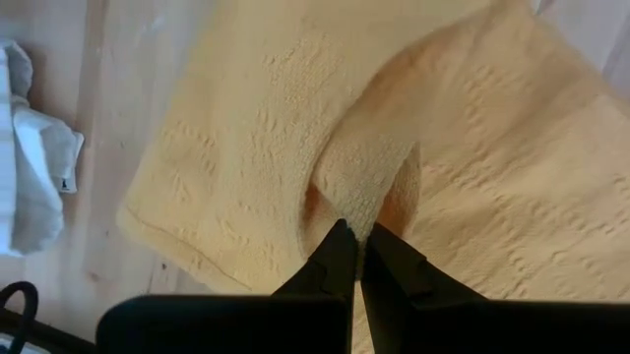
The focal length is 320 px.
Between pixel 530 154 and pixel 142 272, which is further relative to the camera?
pixel 142 272

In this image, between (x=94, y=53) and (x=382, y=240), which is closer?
(x=382, y=240)

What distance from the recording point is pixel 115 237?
9.87 inches

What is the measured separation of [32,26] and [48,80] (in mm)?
39

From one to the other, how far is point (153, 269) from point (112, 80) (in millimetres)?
147

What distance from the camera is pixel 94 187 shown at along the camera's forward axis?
0.247 meters

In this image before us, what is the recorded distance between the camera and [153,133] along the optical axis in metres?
0.231

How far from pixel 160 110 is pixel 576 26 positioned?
0.876 ft

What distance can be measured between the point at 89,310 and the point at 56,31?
22.2 cm

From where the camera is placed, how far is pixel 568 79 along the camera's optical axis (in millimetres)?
174

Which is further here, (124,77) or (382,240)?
(124,77)

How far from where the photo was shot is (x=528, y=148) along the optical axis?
17.5 cm

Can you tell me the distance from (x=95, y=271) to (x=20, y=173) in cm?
9.2

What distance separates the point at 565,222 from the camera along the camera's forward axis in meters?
0.179

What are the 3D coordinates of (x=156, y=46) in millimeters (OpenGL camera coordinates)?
(-114, 94, -222)

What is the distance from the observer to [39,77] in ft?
0.783

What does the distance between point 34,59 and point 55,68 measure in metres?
0.018

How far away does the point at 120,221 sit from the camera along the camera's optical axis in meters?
0.248

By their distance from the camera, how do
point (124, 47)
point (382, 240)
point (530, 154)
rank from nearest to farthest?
point (382, 240)
point (530, 154)
point (124, 47)

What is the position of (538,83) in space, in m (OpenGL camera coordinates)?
(0.121, 0.053, -0.173)

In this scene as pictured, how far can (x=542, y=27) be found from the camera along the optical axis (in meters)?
0.175

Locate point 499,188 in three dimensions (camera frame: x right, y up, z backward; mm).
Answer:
(101, -5, -176)

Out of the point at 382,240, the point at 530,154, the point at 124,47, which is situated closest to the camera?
the point at 382,240
